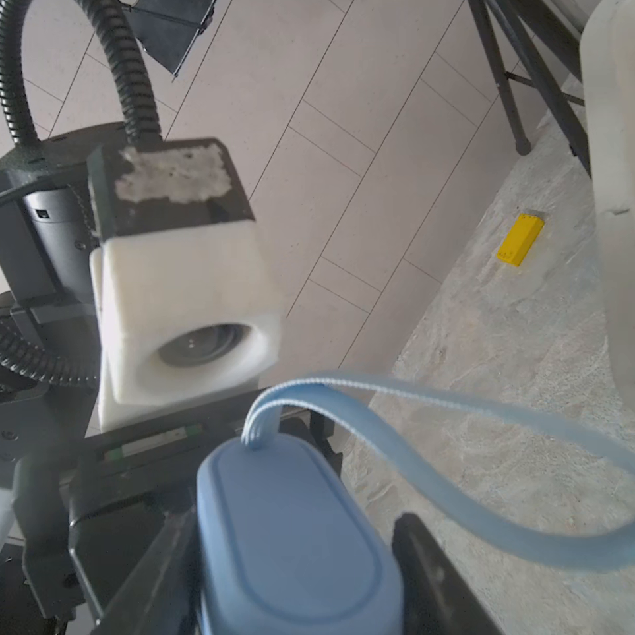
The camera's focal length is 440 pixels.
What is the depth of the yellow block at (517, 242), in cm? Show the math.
Physical size ~ 6.5 cm
Edges: (506, 262), (533, 216)
Apparent size = sqrt((533 - 506)**2 + (262 - 216)**2) = 53 px
Distance = focal length * physical size / apparent size = 440 * 6.5 / 53 = 54.0 cm
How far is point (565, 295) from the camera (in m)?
0.49
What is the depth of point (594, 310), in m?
0.46
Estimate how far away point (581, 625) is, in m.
0.36
